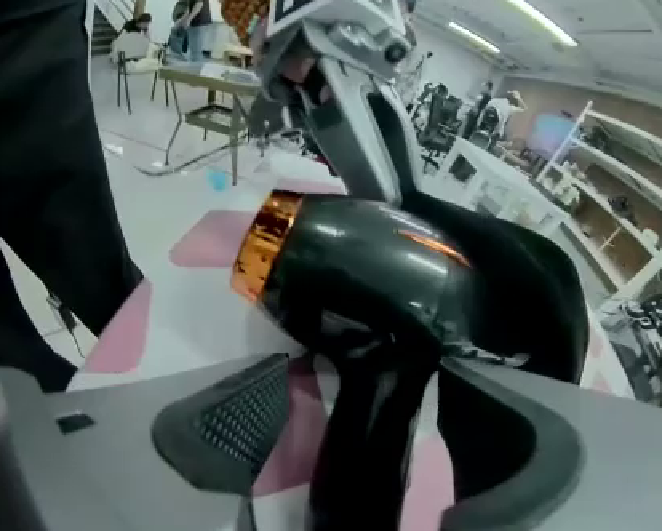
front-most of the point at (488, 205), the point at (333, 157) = The point at (333, 157).
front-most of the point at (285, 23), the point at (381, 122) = The point at (285, 23).
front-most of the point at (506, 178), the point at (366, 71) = The point at (366, 71).
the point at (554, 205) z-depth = 113.9 centimetres.
